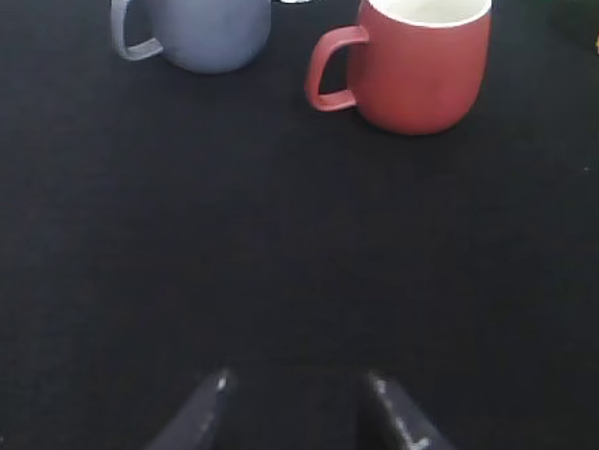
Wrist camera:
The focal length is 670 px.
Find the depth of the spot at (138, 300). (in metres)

approx. 0.353m

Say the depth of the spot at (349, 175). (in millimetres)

approx. 426mm

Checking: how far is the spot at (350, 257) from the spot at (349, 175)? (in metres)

approx. 0.069m

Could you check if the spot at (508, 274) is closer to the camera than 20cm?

no

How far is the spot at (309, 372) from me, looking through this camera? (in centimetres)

approx. 32.6cm

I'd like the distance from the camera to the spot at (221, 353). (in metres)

approx. 0.332m

